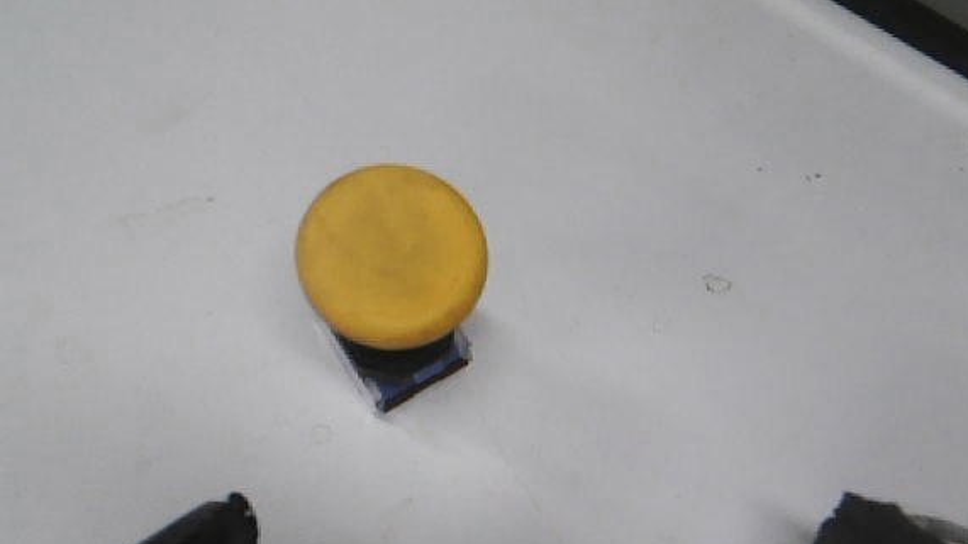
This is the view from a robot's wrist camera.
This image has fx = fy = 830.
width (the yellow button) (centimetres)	4
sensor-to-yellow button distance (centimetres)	17
